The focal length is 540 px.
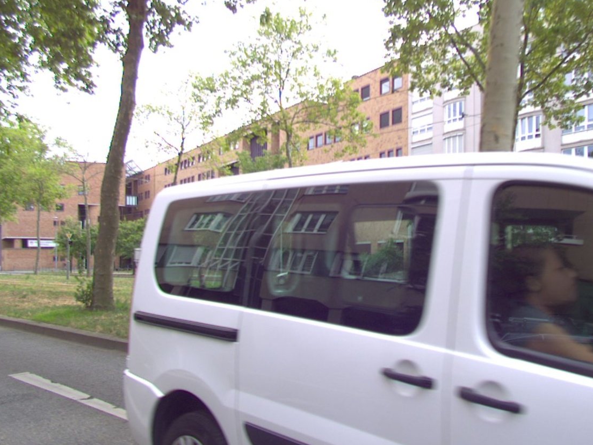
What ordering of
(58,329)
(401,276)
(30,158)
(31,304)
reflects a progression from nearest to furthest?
(401,276)
(58,329)
(31,304)
(30,158)

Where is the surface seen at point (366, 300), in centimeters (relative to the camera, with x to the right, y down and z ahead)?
(54, 58, 403)

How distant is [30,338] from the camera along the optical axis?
1078cm

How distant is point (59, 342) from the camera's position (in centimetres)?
1021

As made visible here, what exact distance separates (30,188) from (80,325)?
152 feet

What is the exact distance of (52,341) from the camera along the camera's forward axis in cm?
1023

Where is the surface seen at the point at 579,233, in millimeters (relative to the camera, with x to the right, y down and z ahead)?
(1670, 62, 3027)

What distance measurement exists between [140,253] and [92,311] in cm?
1058

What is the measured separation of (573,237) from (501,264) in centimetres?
152

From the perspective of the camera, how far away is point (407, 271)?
83.5 inches

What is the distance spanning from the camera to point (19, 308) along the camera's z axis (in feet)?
51.5

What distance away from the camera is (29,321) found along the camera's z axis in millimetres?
12437

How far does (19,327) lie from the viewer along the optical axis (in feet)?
39.8

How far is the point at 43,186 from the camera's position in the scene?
50.5 m

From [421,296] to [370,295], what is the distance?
0.49 meters

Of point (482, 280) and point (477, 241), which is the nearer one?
point (482, 280)

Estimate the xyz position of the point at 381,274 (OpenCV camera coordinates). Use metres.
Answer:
(0.33, 0.20, 2.07)

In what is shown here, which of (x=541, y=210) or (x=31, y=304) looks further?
(x=31, y=304)

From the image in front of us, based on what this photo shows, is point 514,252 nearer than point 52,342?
Yes

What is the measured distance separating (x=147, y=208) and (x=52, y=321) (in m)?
9.83

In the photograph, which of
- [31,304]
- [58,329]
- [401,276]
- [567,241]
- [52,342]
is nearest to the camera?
[401,276]

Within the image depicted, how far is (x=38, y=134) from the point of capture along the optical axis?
5090 cm

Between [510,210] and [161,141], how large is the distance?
33.7 meters
